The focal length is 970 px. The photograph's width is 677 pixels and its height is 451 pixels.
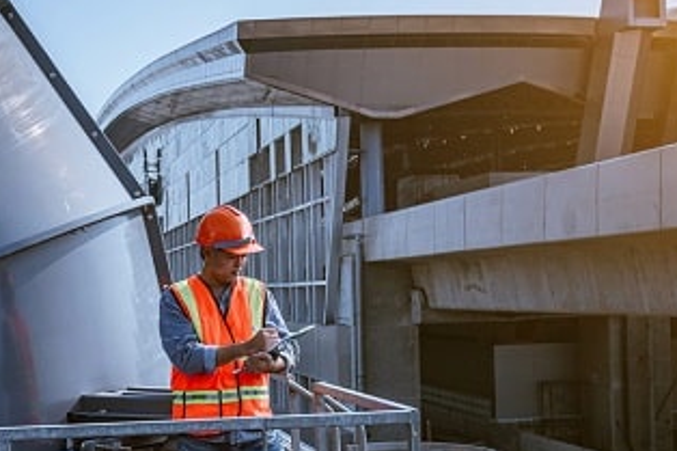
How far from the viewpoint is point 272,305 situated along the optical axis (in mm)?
4815

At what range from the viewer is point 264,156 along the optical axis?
29.1 metres

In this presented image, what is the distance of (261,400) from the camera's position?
15.0 ft

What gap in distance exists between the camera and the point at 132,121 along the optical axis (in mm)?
36866

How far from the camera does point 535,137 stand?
3069cm

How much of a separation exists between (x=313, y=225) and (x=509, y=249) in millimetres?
9187

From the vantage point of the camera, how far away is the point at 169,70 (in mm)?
27834

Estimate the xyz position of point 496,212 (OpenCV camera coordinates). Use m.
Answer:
(2.52, -0.20, 16.04)

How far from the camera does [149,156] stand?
4430cm

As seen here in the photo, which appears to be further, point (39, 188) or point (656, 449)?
point (656, 449)

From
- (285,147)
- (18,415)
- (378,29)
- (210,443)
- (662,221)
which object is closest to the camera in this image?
(210,443)

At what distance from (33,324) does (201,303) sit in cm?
159

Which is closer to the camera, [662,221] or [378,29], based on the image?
[662,221]

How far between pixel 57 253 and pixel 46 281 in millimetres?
202

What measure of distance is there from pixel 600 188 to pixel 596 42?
11209 millimetres

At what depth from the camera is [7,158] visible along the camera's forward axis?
5.71 metres

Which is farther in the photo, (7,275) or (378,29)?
(378,29)

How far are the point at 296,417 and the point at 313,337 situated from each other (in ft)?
70.1

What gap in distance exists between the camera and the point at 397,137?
88.0 feet

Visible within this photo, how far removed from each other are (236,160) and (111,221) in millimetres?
25517

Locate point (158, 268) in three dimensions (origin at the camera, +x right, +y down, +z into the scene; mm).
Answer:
(-1267, 302, 6726)

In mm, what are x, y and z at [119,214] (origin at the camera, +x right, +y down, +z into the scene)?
(-1459, -75, 6356)

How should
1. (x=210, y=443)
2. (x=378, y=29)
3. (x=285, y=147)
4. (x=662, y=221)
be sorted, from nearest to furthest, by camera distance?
(x=210, y=443) → (x=662, y=221) → (x=378, y=29) → (x=285, y=147)
